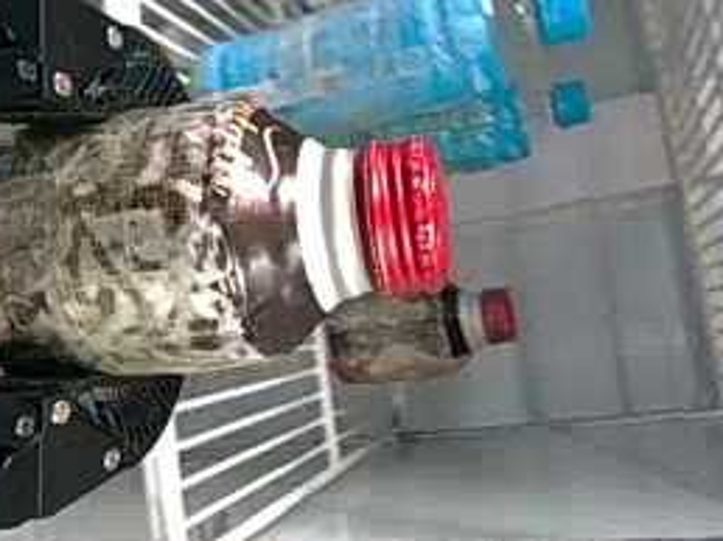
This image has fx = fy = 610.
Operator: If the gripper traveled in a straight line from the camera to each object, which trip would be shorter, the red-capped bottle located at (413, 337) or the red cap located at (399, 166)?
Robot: the red cap
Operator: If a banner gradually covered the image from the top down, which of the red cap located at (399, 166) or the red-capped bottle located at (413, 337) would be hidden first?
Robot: the red cap
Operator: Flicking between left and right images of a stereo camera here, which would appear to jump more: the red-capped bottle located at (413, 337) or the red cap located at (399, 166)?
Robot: the red cap
